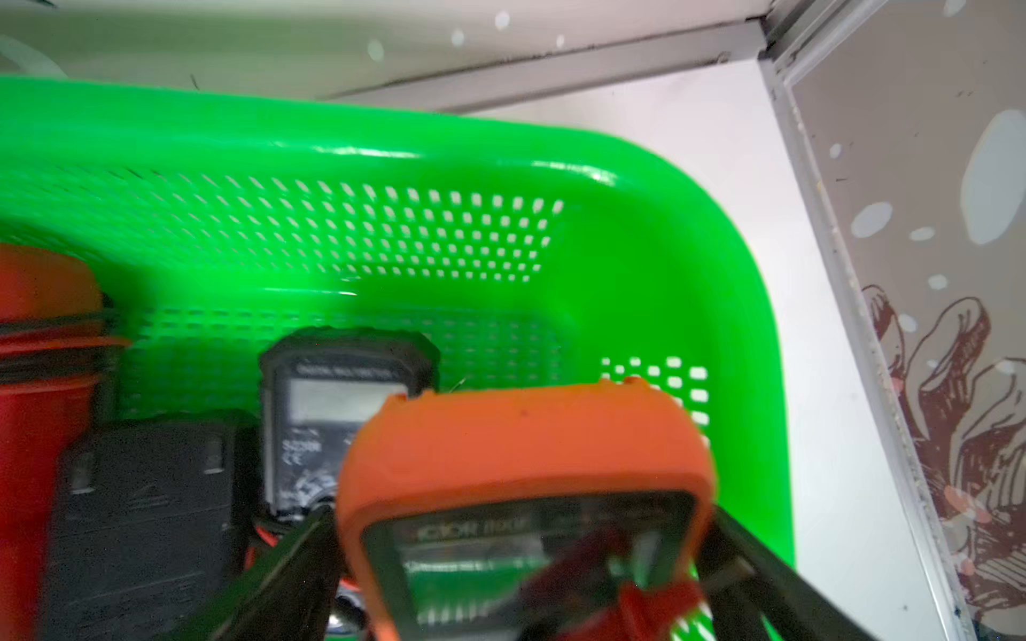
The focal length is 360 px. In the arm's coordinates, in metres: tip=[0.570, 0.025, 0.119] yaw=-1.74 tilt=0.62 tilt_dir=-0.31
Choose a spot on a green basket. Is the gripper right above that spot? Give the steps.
Green basket: at (254, 219)
Going straight down, the gripper lands at: (498, 447)
Gap right in the picture ≈ -0.098 m
Gap up in the picture ≈ 0.091 m
Picture right, in the arm's axes = (cos(yaw), sin(yaw)) = (cos(-1.74), sin(-1.74)) = (-0.168, -0.986)
Picture up, in the arm's axes = (-sin(yaw), cos(yaw)) = (0.986, -0.168)
Move = gap right × picture right + gap up × picture up = -0.098 × (-0.168, -0.986) + 0.091 × (0.986, -0.168) = (0.106, 0.081) m
New position = tip + move = (0.570, 0.025) + (0.106, 0.081) = (0.676, 0.106) m
Length of the move = √(0.106² + 0.081²) = 0.133 m
Lined up (within 0.02 m)? 0.133 ≥ 0.02, so no
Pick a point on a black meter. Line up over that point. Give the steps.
Black meter: at (333, 372)
Going straight down, the gripper lands at: (498, 447)
Gap right in the picture ≈ -0.064 m
Gap up in the picture ≈ 0.037 m
Picture right, in the arm's axes = (cos(yaw), sin(yaw)) = (cos(-1.74), sin(-1.74)) = (-0.168, -0.986)
Picture up, in the arm's axes = (-sin(yaw), cos(yaw)) = (0.986, -0.168)
Move = gap right × picture right + gap up × picture up = -0.064 × (-0.168, -0.986) + 0.037 × (0.986, -0.168) = (0.047, 0.057) m
New position = tip + move = (0.570, 0.025) + (0.047, 0.057) = (0.617, 0.082) m
Length of the move = √(0.047² + 0.057²) = 0.074 m
Lined up already (within 0.02 m)? 0.074 ≥ 0.02, so no
